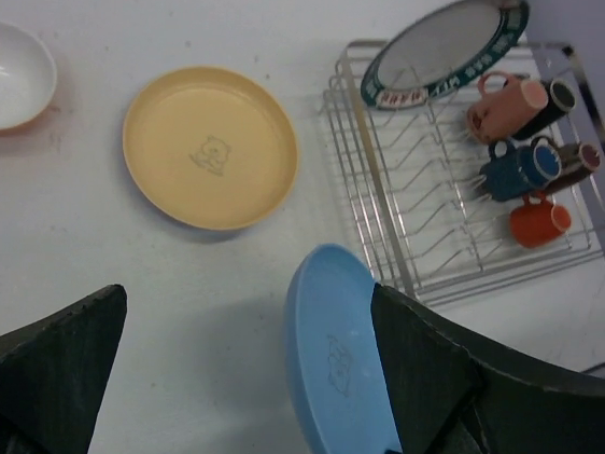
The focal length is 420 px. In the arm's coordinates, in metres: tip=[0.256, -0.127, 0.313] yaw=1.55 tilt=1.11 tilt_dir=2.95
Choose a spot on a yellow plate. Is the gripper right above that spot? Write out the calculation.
Yellow plate: pixel (211, 149)
Where the gripper would land: (159, 330)
Gap right in the picture: about 0.047 m
Gap up in the picture: about 0.207 m
Picture right, in the arm's axes = (cos(yaw), sin(yaw)) = (cos(1.55), sin(1.55)) = (0.021, 1.000)
Picture up, in the arm's axes = (-sin(yaw), cos(yaw)) = (-1.000, 0.021)
Move = gap right * picture right + gap up * picture up = 0.047 * (0.021, 1.000) + 0.207 * (-1.000, 0.021) = (-0.206, 0.051) m
New position = tip + move = (0.256, -0.127) + (-0.206, 0.051) = (0.050, -0.076) m
Distance to move = sqrt((-0.206)^2 + 0.051^2) = 0.212 m
Lined up (within 0.02 m)? 0.212 >= 0.02, so no
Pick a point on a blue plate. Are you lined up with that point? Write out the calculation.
Blue plate: pixel (336, 379)
Where the gripper would land: (159, 330)
Gap right in the picture: about 0.127 m
Gap up in the picture: about -0.040 m
Picture right, in the arm's axes = (cos(yaw), sin(yaw)) = (cos(1.55), sin(1.55)) = (0.021, 1.000)
Picture up, in the arm's axes = (-sin(yaw), cos(yaw)) = (-1.000, 0.021)
Move = gap right * picture right + gap up * picture up = 0.127 * (0.021, 1.000) + (-0.040) * (-1.000, 0.021) = (0.043, 0.126) m
New position = tip + move = (0.256, -0.127) + (0.043, 0.126) = (0.299, -0.001) m
Distance to move = sqrt(0.043^2 + 0.126^2) = 0.133 m
Lined up (within 0.02 m)? 0.133 >= 0.02, so no
